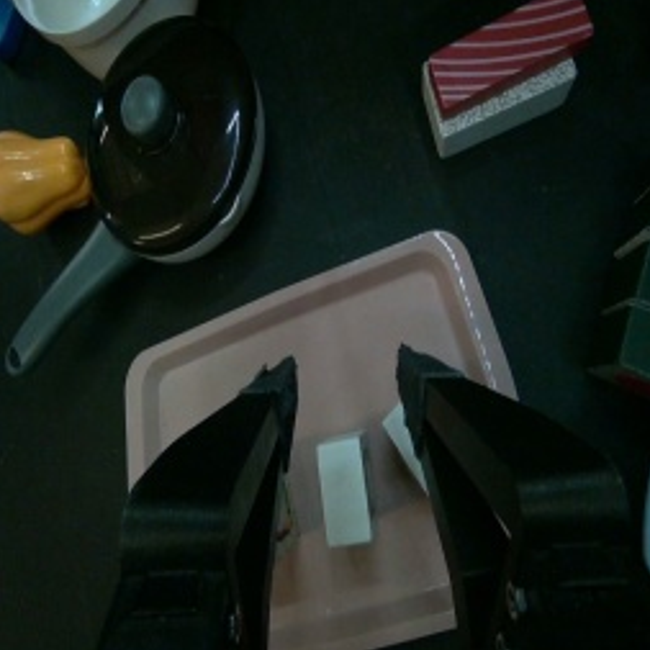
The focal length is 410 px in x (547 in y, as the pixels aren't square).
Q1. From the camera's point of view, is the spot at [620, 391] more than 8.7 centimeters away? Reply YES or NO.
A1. YES

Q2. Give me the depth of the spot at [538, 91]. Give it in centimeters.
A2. Around 23.3 centimeters.

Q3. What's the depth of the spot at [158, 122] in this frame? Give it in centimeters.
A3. Looks like 23.1 centimeters.

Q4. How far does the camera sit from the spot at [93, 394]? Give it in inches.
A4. I'd estimate 11.5 inches.

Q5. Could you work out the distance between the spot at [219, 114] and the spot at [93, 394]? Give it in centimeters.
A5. They're about 17.6 centimeters apart.

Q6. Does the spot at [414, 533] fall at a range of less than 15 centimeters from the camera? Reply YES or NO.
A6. NO

